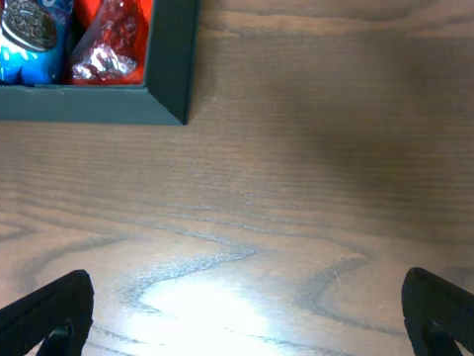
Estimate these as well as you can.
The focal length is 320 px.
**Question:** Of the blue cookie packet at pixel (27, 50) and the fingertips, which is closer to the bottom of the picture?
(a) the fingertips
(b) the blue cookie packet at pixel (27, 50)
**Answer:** (a) the fingertips

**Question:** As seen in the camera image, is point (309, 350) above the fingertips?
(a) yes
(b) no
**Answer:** (b) no

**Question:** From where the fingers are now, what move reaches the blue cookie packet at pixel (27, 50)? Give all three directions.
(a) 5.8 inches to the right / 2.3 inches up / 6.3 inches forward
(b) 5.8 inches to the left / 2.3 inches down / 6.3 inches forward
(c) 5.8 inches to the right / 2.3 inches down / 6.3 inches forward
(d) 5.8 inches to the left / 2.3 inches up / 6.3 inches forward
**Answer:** (d) 5.8 inches to the left / 2.3 inches up / 6.3 inches forward

